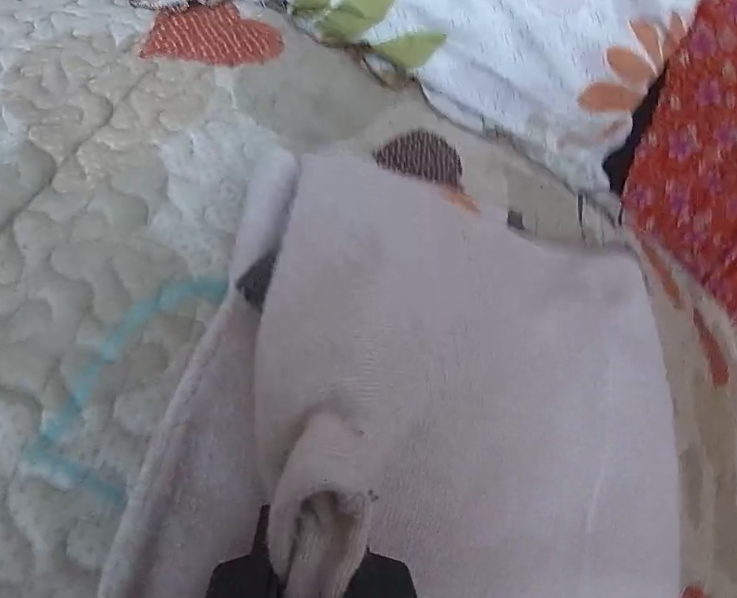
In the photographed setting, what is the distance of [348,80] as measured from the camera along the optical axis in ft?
0.97

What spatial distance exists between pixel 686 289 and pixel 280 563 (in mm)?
553

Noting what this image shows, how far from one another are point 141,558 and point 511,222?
0.28 m

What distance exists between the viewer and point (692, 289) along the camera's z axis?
495 mm

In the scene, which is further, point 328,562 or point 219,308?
point 219,308

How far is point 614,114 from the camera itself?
356mm

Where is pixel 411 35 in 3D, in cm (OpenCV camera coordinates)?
(3.5, -18.8, 30.8)

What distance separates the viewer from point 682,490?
0.955 ft

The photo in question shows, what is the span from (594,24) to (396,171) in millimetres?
213

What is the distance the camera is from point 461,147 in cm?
32.2

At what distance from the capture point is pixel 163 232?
178 millimetres

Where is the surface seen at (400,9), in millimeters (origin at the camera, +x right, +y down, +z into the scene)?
(28, -205, 297)

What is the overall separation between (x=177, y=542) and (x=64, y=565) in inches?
1.37

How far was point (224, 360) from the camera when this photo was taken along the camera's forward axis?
0.16m

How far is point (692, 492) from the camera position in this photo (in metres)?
0.30

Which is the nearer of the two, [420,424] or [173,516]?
[173,516]

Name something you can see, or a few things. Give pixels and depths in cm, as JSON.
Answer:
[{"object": "pale pink small garment", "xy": [459, 368], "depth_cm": 17.3}]

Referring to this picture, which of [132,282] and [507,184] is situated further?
[507,184]
